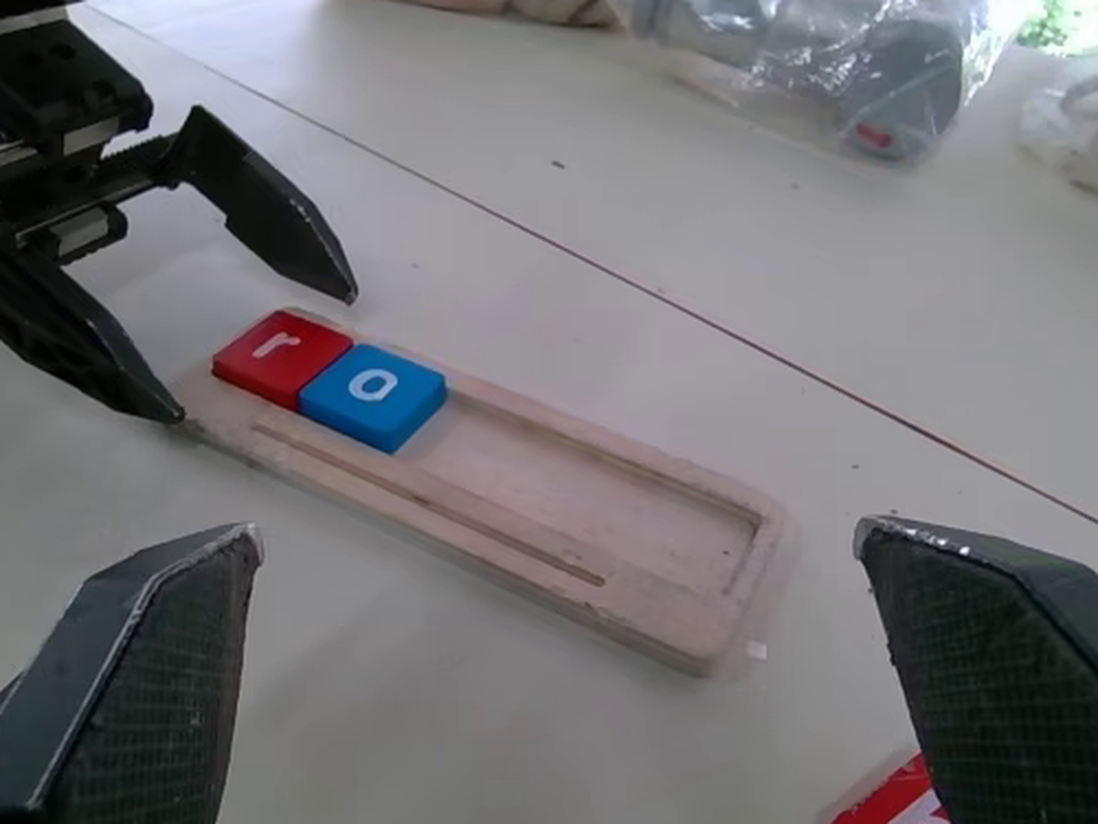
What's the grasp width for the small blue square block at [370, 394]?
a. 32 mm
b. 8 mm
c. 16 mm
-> a.
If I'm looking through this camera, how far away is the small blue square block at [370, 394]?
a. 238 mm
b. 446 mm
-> a.
